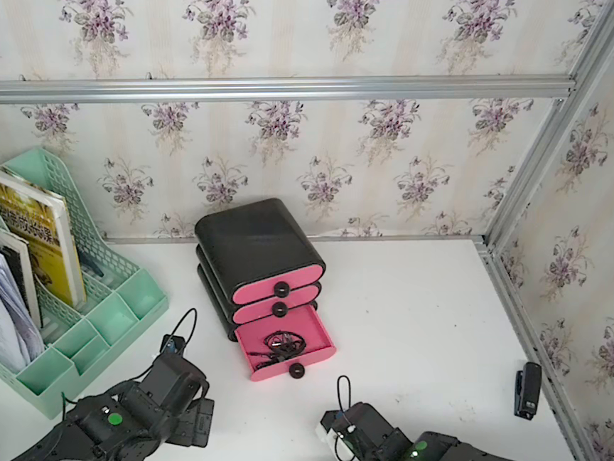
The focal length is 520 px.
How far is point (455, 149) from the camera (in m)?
1.097
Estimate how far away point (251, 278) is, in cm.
93.2
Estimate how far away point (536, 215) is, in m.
1.136
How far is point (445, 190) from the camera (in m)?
1.181
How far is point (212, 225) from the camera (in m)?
1.026
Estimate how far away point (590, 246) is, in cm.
97.3
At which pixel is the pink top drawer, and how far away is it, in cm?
(252, 293), 92.9 cm
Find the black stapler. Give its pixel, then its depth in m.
(528, 379), 0.956 m
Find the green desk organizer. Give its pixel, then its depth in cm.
(24, 272), 95.2 cm
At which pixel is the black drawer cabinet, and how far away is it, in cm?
(239, 244), 99.7 cm
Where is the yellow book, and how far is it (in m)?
(43, 217), 0.922 m
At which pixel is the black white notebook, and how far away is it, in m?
(15, 251), 0.918 m
